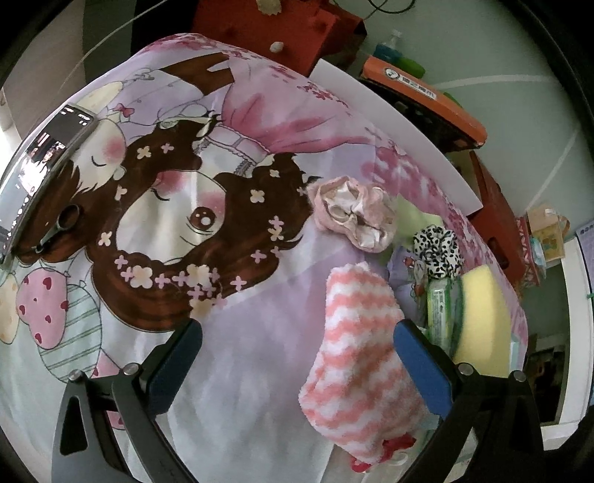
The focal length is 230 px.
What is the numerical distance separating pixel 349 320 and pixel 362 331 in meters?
0.011

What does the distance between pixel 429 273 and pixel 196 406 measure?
9.48 inches

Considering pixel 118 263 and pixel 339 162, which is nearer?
pixel 118 263

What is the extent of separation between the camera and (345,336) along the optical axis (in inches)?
4.92

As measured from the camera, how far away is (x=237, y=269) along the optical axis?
0.503 feet

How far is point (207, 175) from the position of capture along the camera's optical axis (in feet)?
0.537

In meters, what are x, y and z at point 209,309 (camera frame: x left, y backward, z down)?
(0.056, -0.138, 0.035)

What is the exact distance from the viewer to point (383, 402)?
0.354ft

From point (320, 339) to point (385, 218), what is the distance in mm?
120

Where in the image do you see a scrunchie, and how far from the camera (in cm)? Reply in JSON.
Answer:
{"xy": [438, 249], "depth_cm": 20.6}

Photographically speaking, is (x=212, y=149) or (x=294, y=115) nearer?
(x=212, y=149)

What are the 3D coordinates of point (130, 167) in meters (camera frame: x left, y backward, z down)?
(0.131, -0.136, -0.070)

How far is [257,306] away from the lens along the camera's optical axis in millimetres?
151

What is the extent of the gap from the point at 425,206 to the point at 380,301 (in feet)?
0.679

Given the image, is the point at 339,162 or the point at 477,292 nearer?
the point at 477,292

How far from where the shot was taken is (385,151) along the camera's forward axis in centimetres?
28.2

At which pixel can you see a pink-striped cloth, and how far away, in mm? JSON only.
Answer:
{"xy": [356, 357], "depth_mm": 118}

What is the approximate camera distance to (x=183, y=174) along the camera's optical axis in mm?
156

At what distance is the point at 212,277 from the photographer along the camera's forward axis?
14.5 cm
